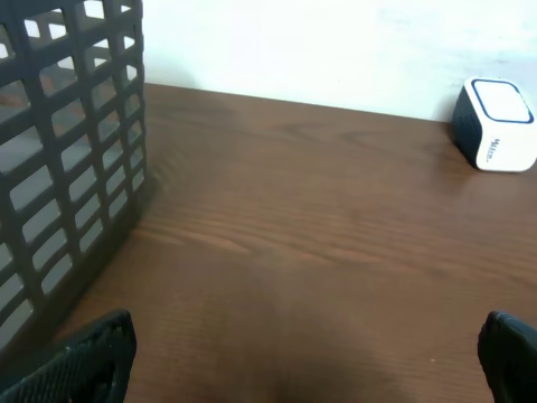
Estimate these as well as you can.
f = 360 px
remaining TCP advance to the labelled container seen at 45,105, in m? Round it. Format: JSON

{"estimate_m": 0.11}

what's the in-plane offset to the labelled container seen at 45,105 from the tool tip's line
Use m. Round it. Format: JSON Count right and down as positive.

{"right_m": -0.13, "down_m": -0.04}

